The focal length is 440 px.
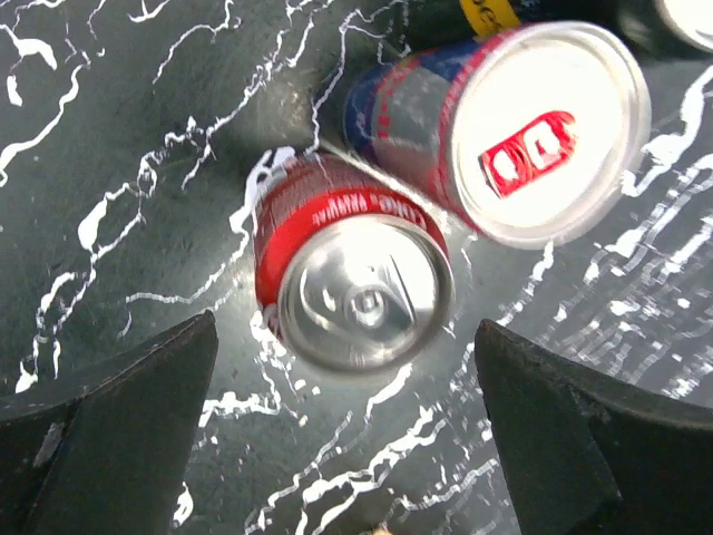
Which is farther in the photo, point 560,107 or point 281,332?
point 281,332

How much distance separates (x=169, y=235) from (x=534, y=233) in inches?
6.99

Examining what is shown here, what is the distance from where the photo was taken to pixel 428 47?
8.50 inches

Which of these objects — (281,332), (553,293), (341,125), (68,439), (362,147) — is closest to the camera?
(68,439)

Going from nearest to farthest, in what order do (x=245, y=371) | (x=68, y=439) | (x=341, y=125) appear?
(x=68, y=439) → (x=341, y=125) → (x=245, y=371)

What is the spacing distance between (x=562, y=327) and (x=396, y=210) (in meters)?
0.225

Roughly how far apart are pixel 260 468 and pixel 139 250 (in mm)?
164

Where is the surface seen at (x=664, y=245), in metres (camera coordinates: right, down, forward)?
(0.214, -0.017, 0.293)

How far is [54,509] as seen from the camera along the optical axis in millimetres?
70

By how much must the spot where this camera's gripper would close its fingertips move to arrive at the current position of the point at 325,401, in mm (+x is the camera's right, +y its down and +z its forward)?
(-13, 65, 131)

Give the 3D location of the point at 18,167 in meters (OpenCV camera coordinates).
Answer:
(-0.152, -0.047, 0.198)

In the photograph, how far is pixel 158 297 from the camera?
0.233 m

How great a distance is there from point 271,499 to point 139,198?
218mm

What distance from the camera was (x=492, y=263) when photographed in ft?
0.883

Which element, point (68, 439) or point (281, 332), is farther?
point (281, 332)

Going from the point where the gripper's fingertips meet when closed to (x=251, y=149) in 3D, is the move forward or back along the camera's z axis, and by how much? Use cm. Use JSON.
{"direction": "forward", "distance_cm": 6.7}

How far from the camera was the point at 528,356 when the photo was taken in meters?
0.105

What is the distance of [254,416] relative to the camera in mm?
272

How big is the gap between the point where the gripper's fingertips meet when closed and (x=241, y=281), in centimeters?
10.7

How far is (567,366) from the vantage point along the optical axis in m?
0.099

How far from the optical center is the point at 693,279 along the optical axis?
1.013ft

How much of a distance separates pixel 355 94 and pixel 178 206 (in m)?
0.103

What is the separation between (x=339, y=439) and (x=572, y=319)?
17.9 centimetres

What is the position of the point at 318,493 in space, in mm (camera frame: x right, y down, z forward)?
(-22, 157, 307)

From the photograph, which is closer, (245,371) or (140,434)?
(140,434)

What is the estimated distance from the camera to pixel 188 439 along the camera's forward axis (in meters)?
0.125

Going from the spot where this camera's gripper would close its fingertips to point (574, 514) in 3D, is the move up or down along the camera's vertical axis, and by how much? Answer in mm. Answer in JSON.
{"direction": "down", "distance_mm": 27}
